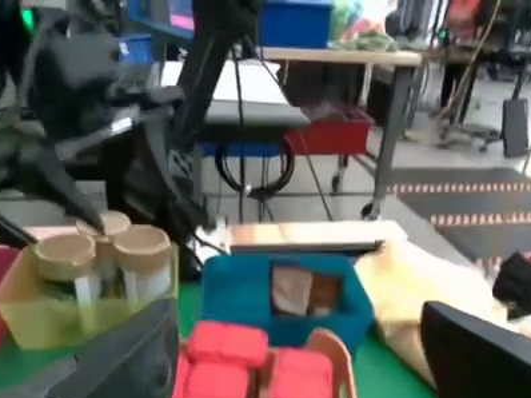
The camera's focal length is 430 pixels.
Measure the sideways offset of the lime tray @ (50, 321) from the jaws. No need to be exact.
I need to move sideways to line up with the lime tray @ (50, 321), and the move is 24 centimetres to the left.
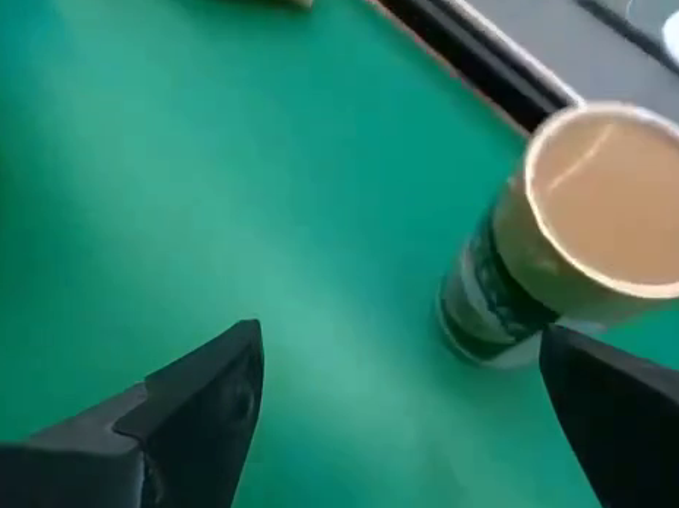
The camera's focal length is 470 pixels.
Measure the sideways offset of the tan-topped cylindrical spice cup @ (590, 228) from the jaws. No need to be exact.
I need to move sideways to line up with the tan-topped cylindrical spice cup @ (590, 228), and the move is 5 centimetres to the right.
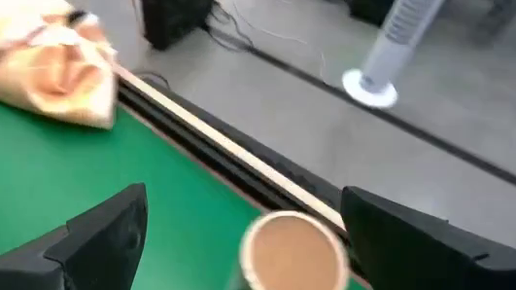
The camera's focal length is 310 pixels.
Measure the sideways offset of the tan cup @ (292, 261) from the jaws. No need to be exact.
I need to move sideways to line up with the tan cup @ (292, 261), and the move is 3 centimetres to the right.
